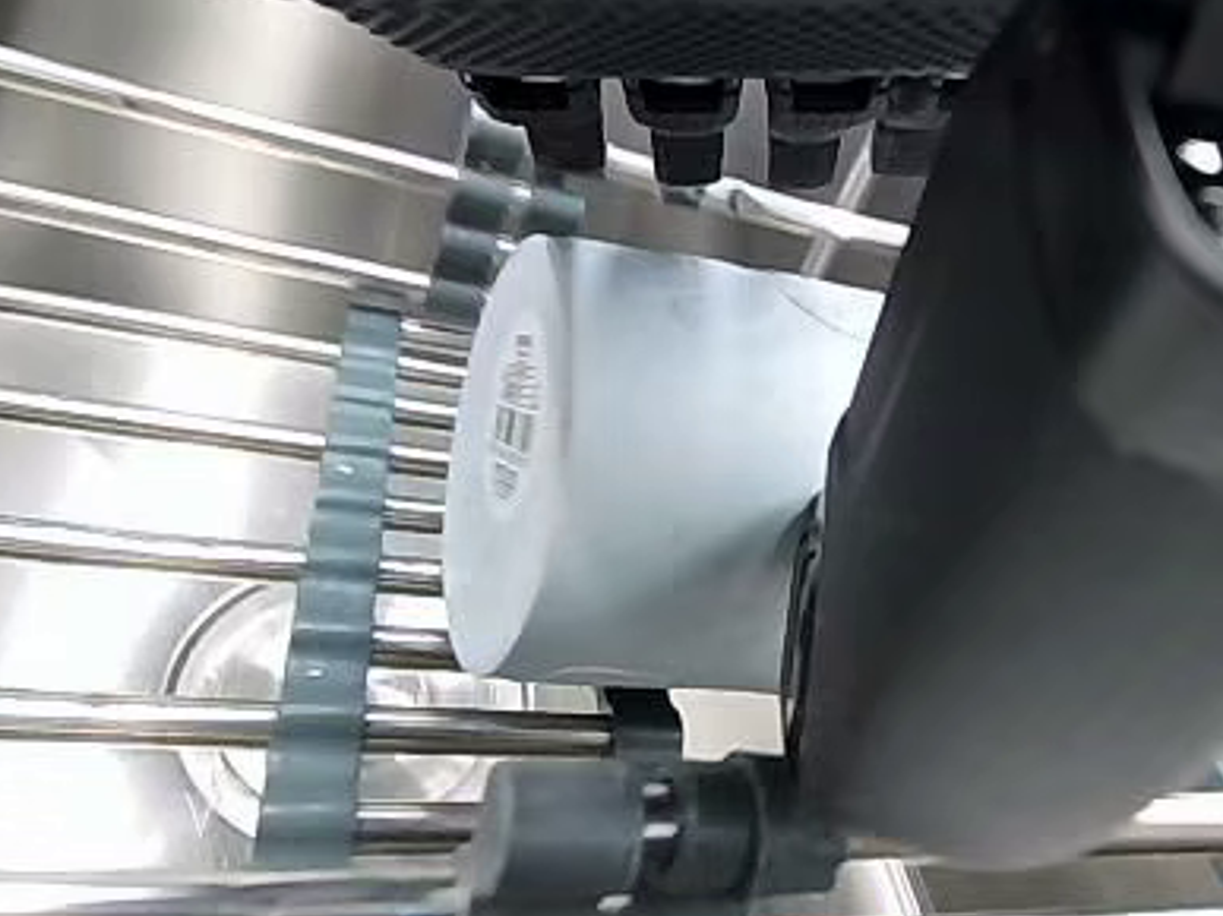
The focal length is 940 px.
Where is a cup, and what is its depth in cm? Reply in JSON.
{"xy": [639, 472], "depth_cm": 11.1}
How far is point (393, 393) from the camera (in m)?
0.175
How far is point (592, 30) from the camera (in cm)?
7.2
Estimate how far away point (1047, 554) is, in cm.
6.1
